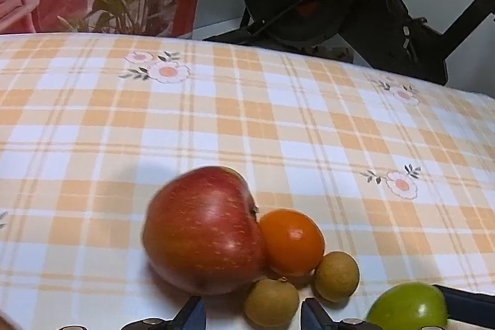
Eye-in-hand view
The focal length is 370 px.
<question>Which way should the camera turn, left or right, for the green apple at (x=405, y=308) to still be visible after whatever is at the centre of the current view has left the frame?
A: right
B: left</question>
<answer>A</answer>
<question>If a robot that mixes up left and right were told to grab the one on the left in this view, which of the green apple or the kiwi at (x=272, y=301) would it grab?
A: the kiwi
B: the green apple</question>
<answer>B</answer>
